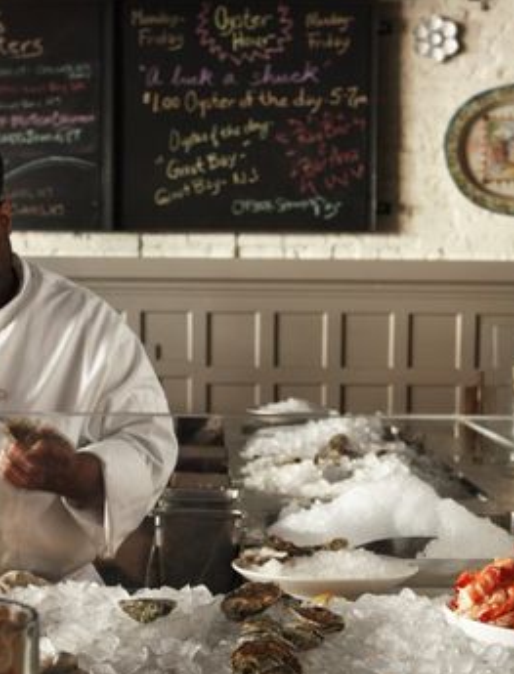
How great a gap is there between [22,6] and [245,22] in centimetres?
106

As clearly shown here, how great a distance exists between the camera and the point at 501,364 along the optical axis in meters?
6.60

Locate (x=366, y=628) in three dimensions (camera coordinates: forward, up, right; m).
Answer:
(1.47, -0.31, 0.12)

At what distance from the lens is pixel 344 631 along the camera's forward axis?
1.46 meters

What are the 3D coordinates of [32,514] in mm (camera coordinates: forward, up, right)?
(1302, -170, -215)

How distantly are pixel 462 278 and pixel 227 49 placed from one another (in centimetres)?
157

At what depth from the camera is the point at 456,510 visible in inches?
67.3

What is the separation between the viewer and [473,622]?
4.70 ft

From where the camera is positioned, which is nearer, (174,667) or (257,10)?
(174,667)

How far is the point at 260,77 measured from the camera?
262 inches

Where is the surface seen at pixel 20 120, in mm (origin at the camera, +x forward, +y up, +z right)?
(6626, 1038, -1133)

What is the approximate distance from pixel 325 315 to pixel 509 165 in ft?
3.77

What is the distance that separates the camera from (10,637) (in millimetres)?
990

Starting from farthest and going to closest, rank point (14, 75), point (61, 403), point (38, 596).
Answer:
point (14, 75)
point (61, 403)
point (38, 596)

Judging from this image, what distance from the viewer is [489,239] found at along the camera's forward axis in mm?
6792

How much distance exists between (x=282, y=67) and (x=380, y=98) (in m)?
0.50

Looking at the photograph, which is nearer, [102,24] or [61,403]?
[61,403]

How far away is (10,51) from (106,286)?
1.20m

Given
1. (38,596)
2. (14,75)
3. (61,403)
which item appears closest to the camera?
(38,596)

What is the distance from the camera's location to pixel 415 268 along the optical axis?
6688mm

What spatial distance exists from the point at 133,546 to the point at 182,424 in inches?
5.5

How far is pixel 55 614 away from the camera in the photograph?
4.28 ft

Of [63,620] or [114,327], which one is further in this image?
[114,327]
